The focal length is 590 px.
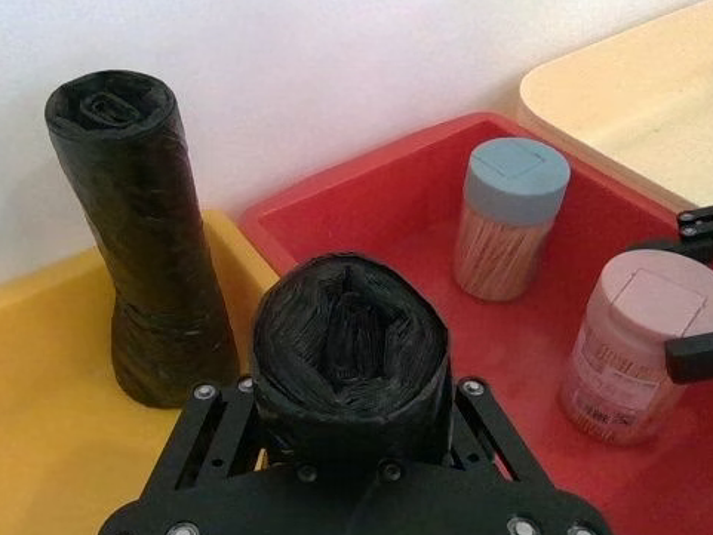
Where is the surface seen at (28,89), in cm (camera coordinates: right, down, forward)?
(-12.5, -6.8, 21.5)

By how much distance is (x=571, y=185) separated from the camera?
1.068 feet

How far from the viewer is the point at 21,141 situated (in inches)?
8.78

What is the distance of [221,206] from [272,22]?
0.094m

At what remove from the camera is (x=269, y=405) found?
119 millimetres

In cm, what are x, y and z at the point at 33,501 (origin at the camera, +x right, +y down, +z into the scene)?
(-14.6, 10.6, 25.0)

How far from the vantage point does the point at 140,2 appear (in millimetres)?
224

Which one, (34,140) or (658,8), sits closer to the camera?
(34,140)

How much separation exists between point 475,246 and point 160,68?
0.601 ft

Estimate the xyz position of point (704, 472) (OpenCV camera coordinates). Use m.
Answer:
(0.158, 0.093, 0.272)

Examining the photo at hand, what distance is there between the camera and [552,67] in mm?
399

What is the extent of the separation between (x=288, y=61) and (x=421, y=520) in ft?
0.769

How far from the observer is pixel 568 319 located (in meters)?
0.338

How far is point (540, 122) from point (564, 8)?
0.092m

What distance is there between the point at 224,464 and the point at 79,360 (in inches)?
7.70

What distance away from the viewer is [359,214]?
346mm

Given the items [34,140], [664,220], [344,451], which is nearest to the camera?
[344,451]

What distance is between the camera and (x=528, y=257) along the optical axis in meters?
0.322

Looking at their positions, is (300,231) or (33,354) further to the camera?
(300,231)

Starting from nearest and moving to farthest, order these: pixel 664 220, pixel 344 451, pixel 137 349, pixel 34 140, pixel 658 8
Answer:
pixel 344 451 < pixel 34 140 < pixel 137 349 < pixel 664 220 < pixel 658 8

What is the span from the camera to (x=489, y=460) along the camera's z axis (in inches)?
5.41

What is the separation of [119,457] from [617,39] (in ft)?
1.375

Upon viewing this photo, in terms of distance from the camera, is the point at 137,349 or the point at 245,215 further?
the point at 245,215
